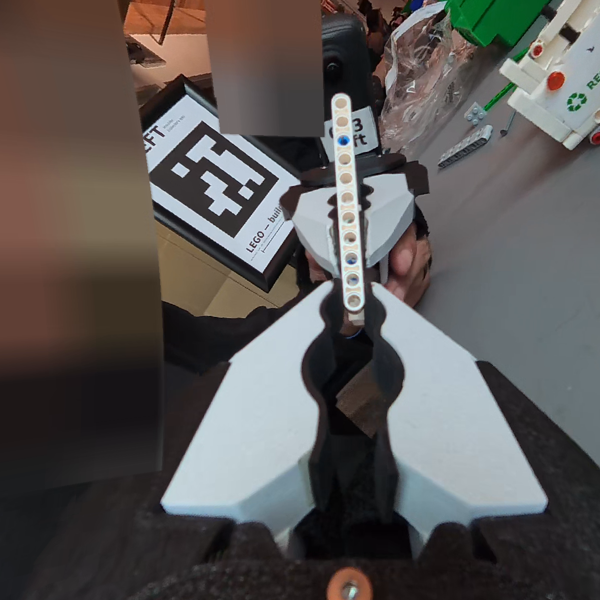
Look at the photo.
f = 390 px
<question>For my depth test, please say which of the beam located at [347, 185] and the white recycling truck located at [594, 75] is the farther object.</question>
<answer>The white recycling truck</answer>
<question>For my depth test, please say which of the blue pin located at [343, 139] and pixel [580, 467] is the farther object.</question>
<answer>The blue pin located at [343, 139]</answer>
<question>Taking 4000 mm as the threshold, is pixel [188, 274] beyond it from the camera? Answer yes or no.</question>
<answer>No</answer>
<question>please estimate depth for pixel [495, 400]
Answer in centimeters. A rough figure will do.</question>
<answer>8 cm</answer>
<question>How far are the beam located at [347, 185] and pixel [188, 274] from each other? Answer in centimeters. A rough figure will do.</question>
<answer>271 cm</answer>
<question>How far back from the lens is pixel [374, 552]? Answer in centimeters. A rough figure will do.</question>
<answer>17 cm</answer>
